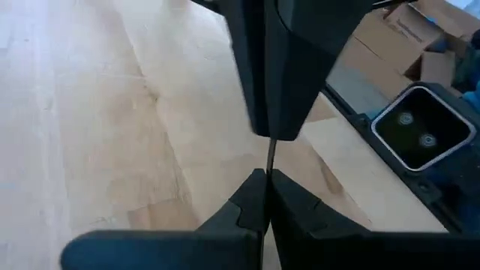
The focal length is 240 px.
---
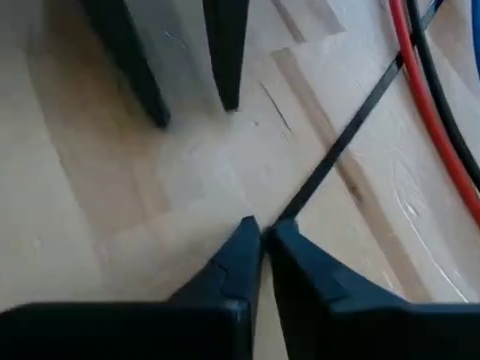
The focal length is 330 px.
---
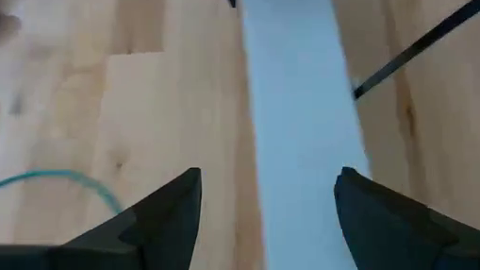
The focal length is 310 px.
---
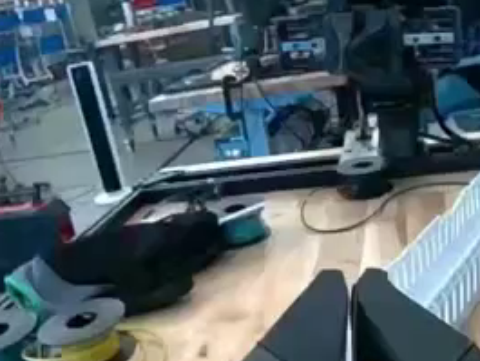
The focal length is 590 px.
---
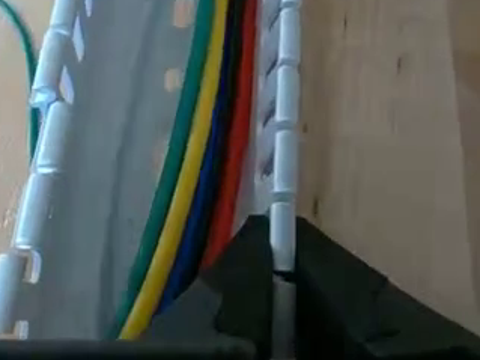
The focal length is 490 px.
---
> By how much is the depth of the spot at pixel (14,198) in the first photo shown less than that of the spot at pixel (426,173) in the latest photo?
3.9 cm
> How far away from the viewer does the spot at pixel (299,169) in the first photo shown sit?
approx. 14.8 cm
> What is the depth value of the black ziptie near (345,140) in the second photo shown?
approx. 11.8 cm
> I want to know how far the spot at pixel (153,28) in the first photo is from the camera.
approx. 19.4 cm
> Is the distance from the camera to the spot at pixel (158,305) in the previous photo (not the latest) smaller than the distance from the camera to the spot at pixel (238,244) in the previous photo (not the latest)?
yes
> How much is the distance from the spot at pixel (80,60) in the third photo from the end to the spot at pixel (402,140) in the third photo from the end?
approx. 25.1 cm
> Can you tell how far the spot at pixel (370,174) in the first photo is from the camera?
approx. 16.6 cm
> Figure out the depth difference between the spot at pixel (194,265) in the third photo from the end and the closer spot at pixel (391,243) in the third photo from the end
approx. 11.9 cm
